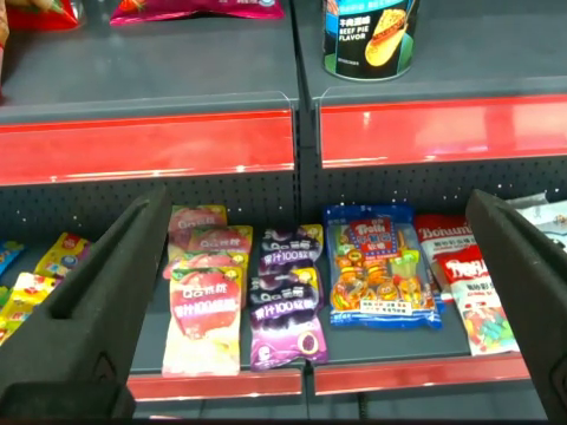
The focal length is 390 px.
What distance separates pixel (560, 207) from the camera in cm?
65cm.
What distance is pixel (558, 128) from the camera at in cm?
25cm.
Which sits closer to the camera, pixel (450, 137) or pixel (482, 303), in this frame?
Pixel (450, 137).
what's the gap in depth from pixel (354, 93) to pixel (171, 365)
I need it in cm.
30cm.
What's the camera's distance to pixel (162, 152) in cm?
26cm.
